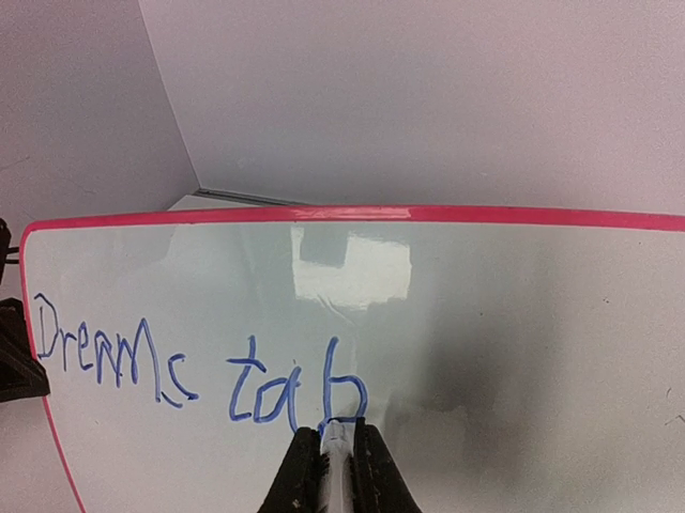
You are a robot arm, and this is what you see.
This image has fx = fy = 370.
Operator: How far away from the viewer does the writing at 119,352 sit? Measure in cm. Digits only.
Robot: 16.6
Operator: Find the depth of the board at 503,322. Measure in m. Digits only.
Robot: 0.118
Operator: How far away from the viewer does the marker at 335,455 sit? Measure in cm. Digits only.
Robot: 8.1
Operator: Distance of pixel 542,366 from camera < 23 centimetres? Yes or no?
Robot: yes
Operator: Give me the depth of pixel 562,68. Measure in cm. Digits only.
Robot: 32.1
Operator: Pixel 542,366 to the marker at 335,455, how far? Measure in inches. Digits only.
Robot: 3.2
